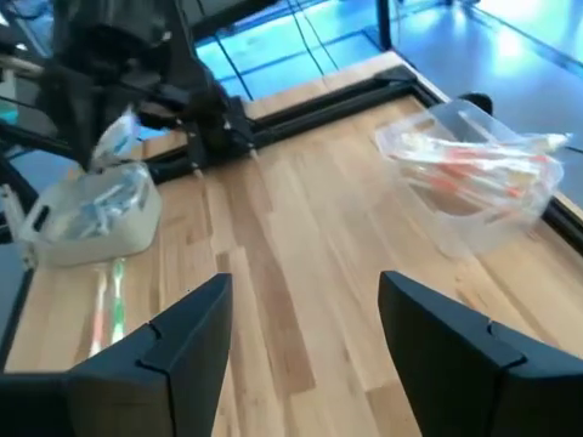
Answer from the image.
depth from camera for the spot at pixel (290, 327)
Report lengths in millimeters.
approx. 463 millimeters

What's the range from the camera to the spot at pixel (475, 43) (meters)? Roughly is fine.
approx. 2.47 meters

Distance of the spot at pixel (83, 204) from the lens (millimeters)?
approx. 632 millimeters

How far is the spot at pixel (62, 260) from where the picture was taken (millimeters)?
approx. 614 millimeters

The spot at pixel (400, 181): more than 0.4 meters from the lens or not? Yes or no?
yes

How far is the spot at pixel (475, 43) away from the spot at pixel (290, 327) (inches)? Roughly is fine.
approx. 103 inches

